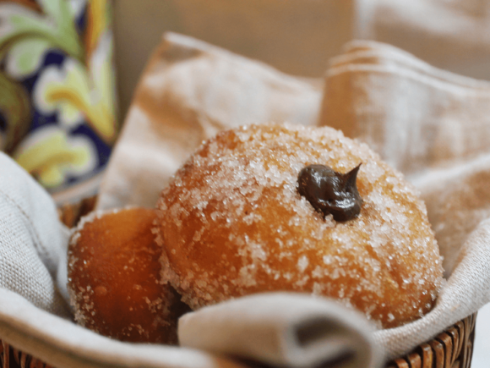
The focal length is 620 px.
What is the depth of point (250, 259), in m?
0.170
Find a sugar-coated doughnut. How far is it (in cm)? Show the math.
Position in the image: (287, 233)
Edge pixels: (160, 198), (439, 256)
Apparent span = √((439 − 160)² + (256 − 198)²) = 285 px
Physical span ≈ 8.2 cm
Distance = focal length × physical span ÷ apparent span = 620 × 8.2 ÷ 285 = 17.8 cm
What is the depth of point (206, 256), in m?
0.176
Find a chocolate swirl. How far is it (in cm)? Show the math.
Position in the image: (331, 191)
Edge pixels: (300, 172), (360, 209)
Apparent span = √((360 − 300)² + (209 − 172)²) = 70 px
Physical span ≈ 2.0 cm
Distance = focal length × physical span ÷ apparent span = 620 × 2.0 ÷ 70 = 17.7 cm
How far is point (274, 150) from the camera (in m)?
0.190
